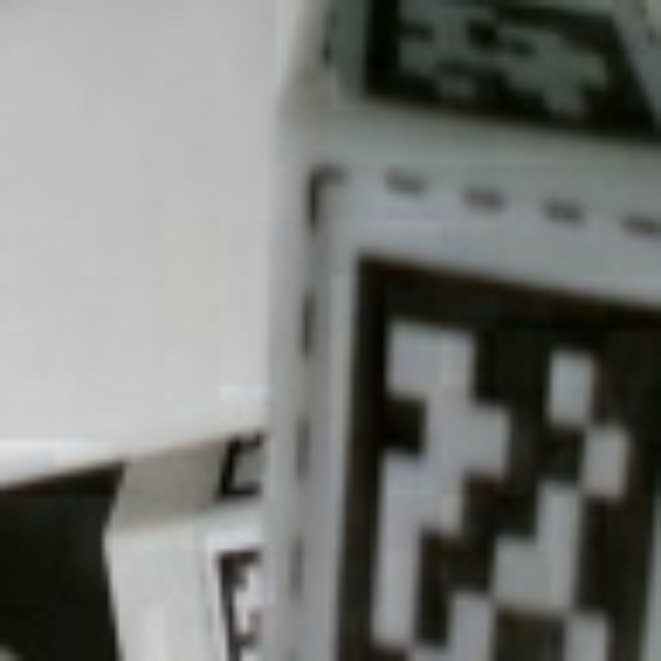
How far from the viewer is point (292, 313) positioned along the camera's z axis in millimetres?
66

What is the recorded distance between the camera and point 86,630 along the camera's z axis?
0.801 ft

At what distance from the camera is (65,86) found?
11.1cm

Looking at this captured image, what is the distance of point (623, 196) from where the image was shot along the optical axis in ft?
0.207

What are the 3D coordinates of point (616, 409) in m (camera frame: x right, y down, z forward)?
(0.017, 0.003, 0.066)

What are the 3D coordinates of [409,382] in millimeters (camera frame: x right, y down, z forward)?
(5, 2, 66)

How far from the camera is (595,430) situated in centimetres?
6.6

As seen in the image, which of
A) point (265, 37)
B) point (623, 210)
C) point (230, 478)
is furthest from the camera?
point (230, 478)

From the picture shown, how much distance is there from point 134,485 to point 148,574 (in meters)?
0.011

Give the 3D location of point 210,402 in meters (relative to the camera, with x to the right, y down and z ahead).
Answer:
(-0.013, 0.004, 0.117)

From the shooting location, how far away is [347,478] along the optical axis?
0.068 metres

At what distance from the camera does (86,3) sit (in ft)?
0.358

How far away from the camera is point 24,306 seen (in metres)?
0.116

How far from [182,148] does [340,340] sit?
1.94 inches

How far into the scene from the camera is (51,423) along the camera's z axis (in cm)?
11.8

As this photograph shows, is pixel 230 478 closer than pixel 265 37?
No

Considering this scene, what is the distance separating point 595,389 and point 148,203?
5.9 cm

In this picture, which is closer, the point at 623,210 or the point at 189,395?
the point at 623,210

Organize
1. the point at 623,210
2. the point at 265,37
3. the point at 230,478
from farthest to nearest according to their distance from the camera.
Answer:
the point at 230,478 > the point at 265,37 > the point at 623,210

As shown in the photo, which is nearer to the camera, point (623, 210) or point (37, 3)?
point (623, 210)
